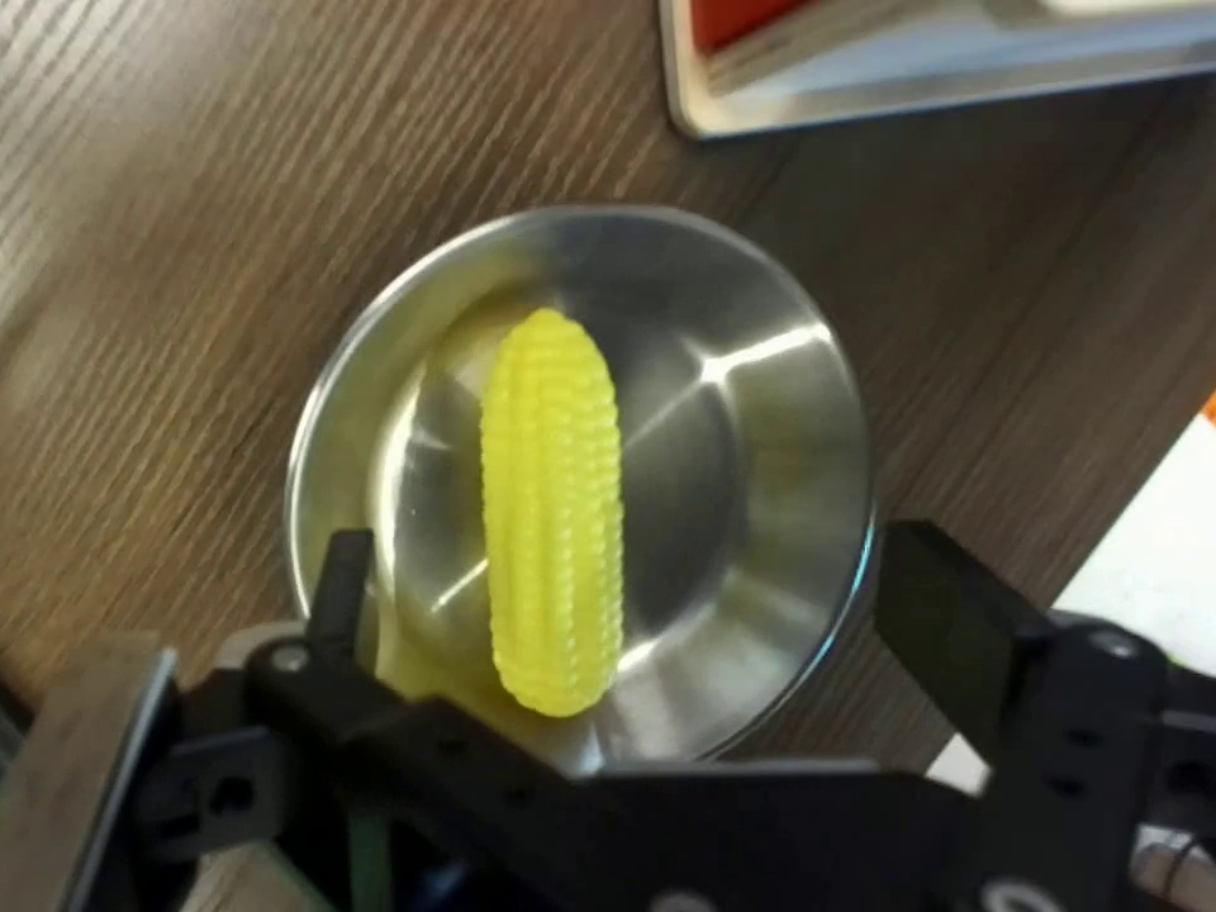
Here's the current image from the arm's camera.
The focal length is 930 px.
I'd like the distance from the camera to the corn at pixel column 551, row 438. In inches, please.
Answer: 7.6 inches.
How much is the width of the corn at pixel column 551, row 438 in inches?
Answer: 1.2 inches.
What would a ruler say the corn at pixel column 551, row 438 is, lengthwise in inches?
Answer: 3.7 inches.
